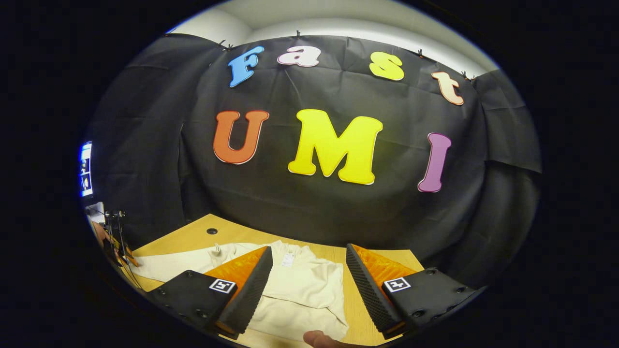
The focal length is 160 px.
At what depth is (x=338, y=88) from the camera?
601 mm

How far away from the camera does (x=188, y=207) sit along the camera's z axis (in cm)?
76.2

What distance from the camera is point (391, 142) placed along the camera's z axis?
58.2 centimetres

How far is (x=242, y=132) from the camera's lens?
2.176ft

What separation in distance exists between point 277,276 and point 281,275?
14 millimetres

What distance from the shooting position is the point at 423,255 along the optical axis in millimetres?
599

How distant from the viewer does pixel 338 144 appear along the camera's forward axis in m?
0.615

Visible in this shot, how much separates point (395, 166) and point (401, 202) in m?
0.186

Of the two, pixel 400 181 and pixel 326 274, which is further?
pixel 400 181

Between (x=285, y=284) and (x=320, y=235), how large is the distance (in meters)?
0.333

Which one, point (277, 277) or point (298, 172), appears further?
point (298, 172)

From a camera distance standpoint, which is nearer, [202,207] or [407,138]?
[407,138]

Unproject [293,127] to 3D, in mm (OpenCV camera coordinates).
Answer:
(-73, -241, 625)

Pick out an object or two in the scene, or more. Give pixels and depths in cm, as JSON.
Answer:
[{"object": "black cloth wall", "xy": [315, 203], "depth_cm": 65.0}]

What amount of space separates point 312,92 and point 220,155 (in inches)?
22.47

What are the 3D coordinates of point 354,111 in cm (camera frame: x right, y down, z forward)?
(19.3, -32.7, 60.1)

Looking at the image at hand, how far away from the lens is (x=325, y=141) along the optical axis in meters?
0.618

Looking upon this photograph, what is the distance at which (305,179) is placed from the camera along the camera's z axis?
642mm
